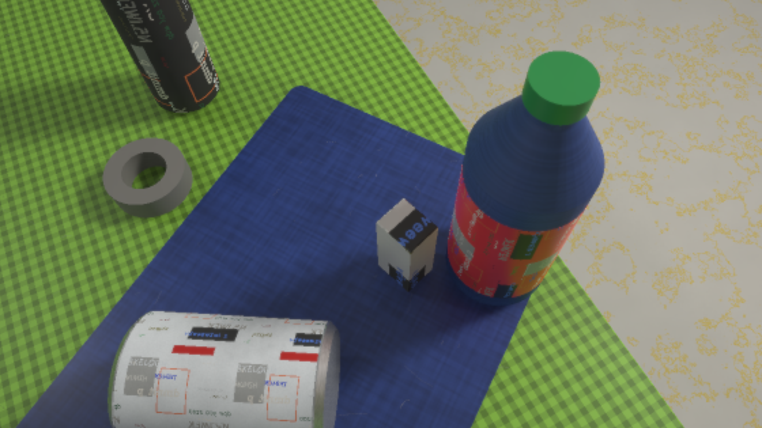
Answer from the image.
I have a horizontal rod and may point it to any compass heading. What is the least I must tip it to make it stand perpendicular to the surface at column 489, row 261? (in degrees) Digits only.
0

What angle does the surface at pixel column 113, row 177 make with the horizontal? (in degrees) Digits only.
1

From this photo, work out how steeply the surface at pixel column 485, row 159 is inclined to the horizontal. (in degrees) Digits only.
59

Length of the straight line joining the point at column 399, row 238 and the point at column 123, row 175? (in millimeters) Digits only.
218

